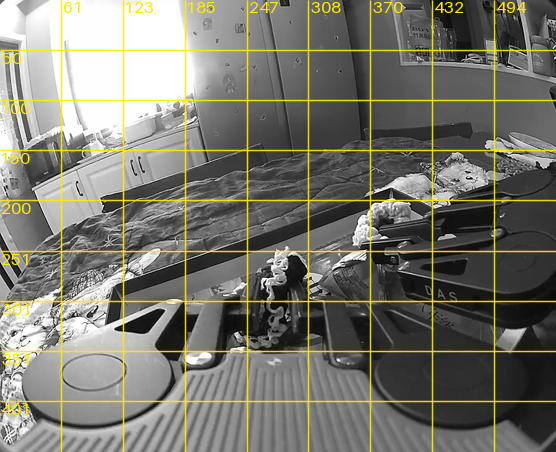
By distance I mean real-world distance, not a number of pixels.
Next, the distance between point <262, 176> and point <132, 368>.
~44.6 cm
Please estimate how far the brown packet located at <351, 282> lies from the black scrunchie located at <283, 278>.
~7.2 cm
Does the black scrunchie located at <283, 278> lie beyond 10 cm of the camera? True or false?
true
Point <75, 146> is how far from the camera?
~139.0 cm
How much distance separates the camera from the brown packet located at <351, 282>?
~18.6 cm
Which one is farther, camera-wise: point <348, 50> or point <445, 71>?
point <348, 50>
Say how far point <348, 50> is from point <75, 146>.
~191.9 cm
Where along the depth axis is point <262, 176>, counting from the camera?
~47.8 cm
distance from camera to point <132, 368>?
~4.9 cm
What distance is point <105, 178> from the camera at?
~145.3 cm
